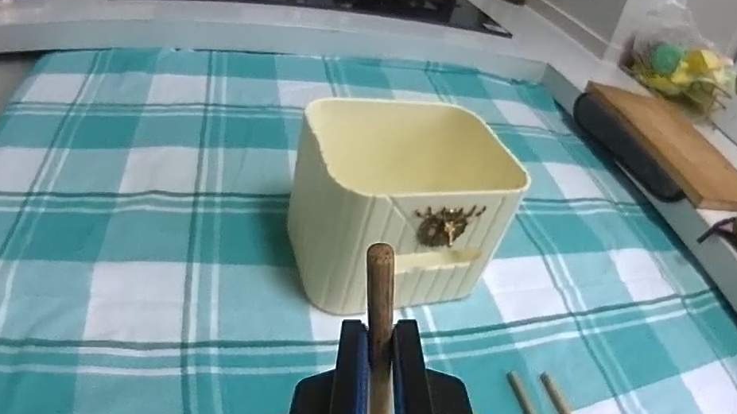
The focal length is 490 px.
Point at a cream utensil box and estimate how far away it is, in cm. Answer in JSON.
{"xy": [442, 212], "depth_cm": 33.6}
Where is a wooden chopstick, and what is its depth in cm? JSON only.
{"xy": [552, 388], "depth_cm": 36.6}
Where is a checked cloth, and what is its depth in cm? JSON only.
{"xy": [106, 306], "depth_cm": 33.2}
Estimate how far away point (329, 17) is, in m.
0.754
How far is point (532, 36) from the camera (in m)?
0.960
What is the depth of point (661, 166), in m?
0.602
